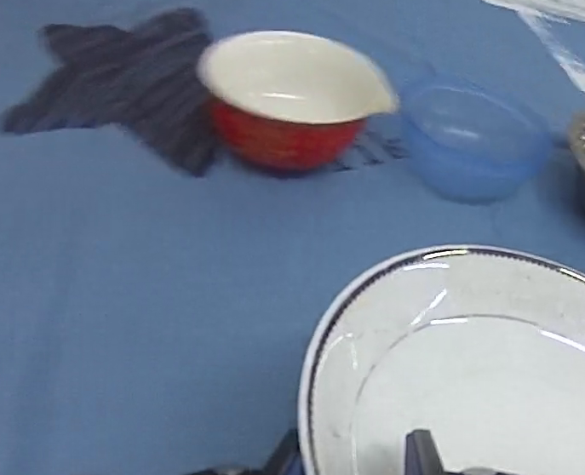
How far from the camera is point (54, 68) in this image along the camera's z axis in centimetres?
44.0

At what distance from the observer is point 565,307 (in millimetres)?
202

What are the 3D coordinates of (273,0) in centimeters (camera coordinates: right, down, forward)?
(-2.3, -22.6, 57.7)

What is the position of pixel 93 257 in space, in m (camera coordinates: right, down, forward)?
(-0.104, 0.009, 0.318)

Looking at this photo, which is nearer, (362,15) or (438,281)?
(438,281)

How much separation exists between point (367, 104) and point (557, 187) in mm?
163

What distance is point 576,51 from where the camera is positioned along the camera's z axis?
641 mm

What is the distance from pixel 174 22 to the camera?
51.3cm

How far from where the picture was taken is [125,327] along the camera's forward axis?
0.291 metres

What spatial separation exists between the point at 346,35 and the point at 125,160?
0.260 m

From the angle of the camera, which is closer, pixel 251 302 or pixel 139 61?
pixel 251 302

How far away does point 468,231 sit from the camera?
1.243ft

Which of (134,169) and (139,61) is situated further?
(139,61)

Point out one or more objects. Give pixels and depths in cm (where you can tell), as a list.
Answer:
- red bowl (284, 116)
- blue tablecloth (29, 277): 30.2 cm
- clear blue bowl (476, 141)
- white plate (540, 397): 18.5 cm

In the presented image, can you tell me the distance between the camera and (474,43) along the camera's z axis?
589mm

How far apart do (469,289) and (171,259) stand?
0.175 m

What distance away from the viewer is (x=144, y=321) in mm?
296

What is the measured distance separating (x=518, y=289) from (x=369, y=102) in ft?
0.646
